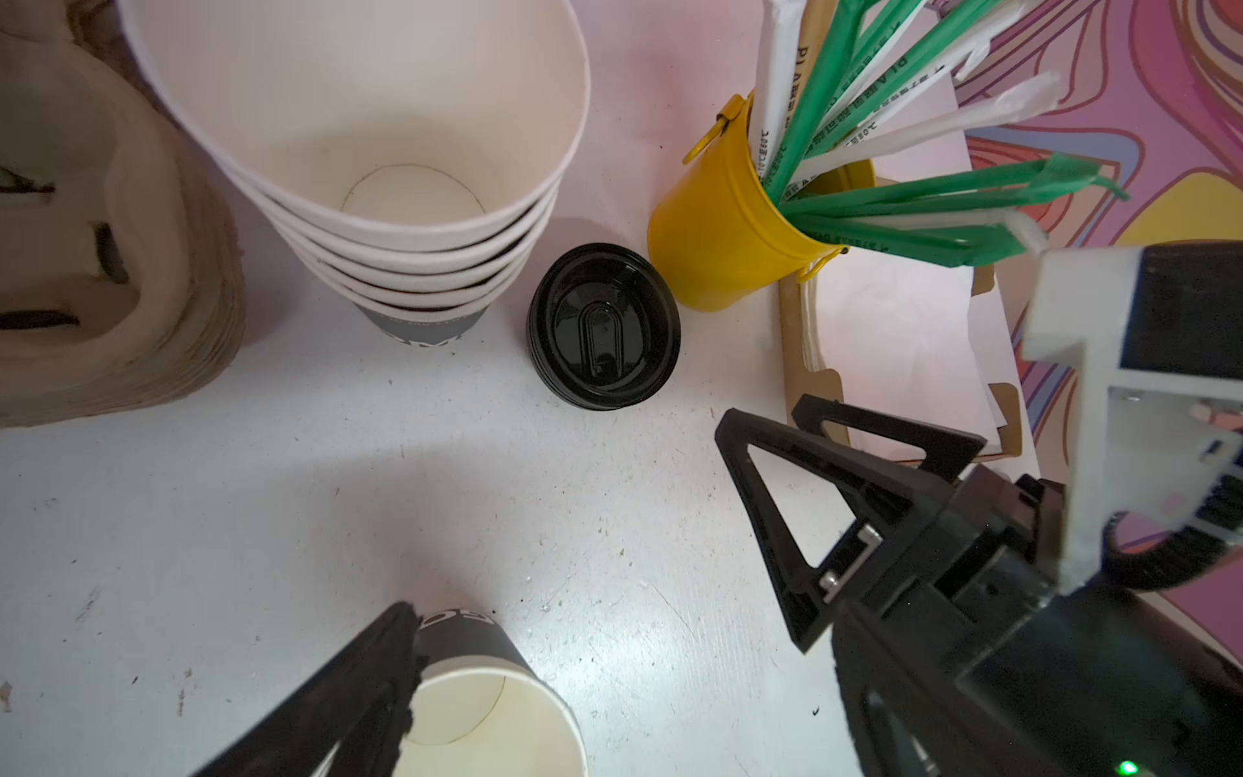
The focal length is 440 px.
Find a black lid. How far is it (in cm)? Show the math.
Pixel: (602, 319)
Edge pixels: (529, 342), (676, 310)
Span in the image = √((676 − 529)² + (342 − 310)²) = 150 px
Physical span ≈ 9.2 cm
Depth = focal length × physical span ÷ span in the image = 440 × 9.2 ÷ 150 = 27.0 cm
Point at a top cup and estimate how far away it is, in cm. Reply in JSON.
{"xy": [399, 117], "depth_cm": 16.1}
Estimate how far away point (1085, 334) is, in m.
0.121
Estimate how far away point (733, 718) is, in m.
0.295
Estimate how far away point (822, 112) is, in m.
0.177
